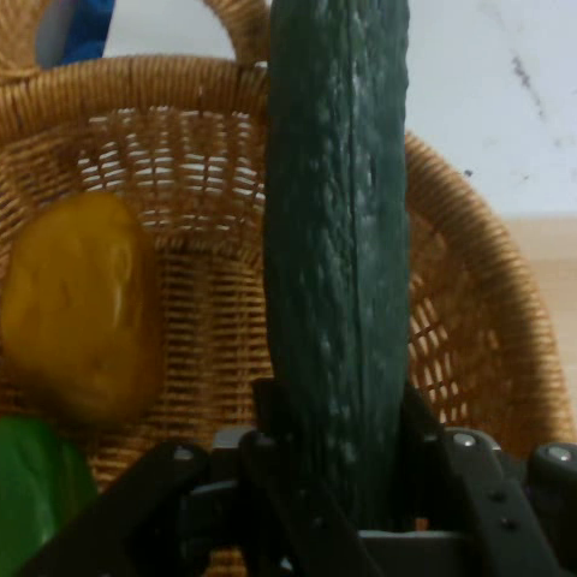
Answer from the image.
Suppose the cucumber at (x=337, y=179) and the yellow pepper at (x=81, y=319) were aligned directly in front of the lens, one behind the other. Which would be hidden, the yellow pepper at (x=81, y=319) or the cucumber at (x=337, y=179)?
the yellow pepper
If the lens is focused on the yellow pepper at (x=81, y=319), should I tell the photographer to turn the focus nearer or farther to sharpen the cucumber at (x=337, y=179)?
nearer
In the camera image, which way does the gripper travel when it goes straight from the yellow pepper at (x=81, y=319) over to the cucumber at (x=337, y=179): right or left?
right
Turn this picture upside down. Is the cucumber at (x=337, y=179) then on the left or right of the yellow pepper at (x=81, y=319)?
left
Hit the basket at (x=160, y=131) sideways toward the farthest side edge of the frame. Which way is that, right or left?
right
